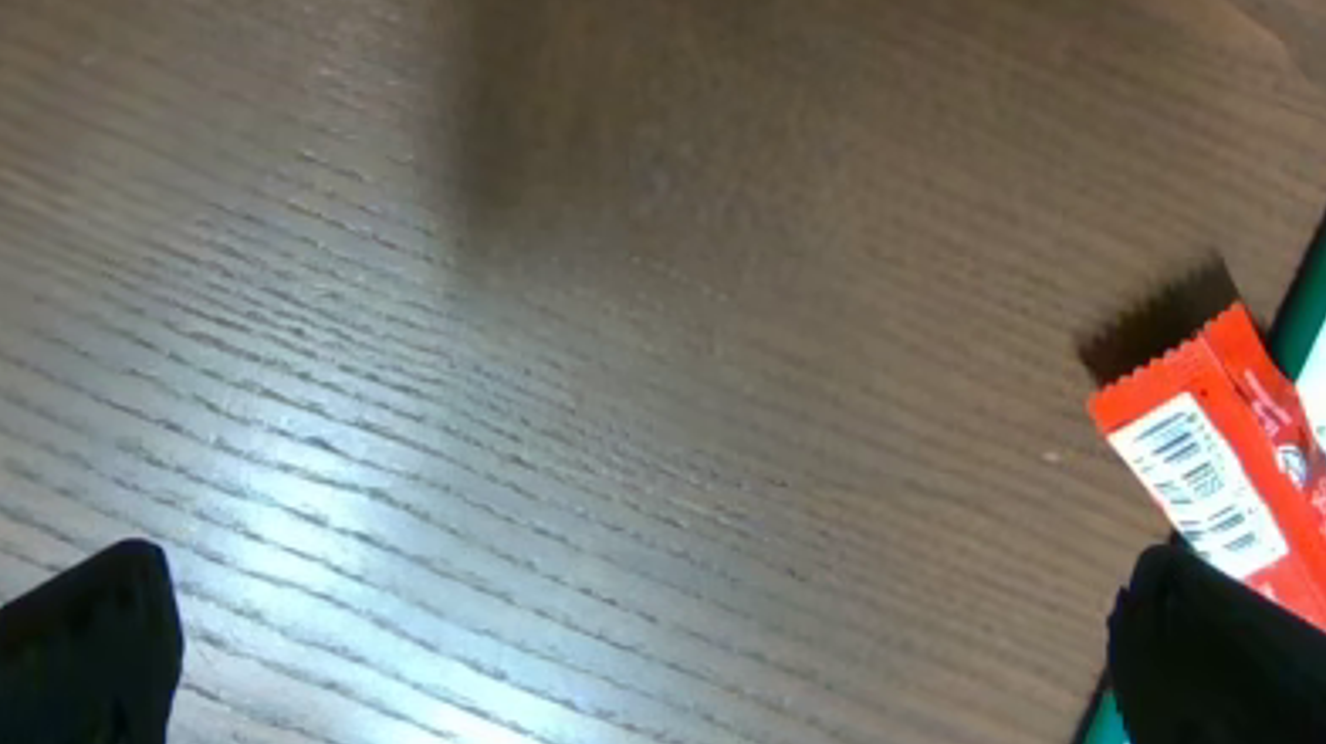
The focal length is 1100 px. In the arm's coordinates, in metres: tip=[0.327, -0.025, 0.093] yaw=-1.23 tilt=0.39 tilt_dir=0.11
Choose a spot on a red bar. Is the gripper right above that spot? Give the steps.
Red bar: pixel (1256, 505)
Where the gripper would land: (582, 360)
Gap right in the picture ~ 0.116 m
Gap up in the picture ~ -0.022 m
Picture right, in the arm's axes = (cos(yaw), sin(yaw)) = (cos(-1.23), sin(-1.23)) = (0.334, -0.942)
Picture up, in the arm's axes = (-sin(yaw), cos(yaw)) = (0.942, 0.334)
Move = gap right * picture right + gap up * picture up = 0.116 * (0.334, -0.942) + (-0.022) * (0.942, 0.334) = (0.018, -0.117) m
Goal = tip + move = (0.327, -0.025) + (0.018, -0.117) = (0.345, -0.142) m
Distance to move = sqrt(0.018**2 + (-0.117)**2) = 0.118 m
Lined up (within 0.02 m)? 0.118 >= 0.02, so no
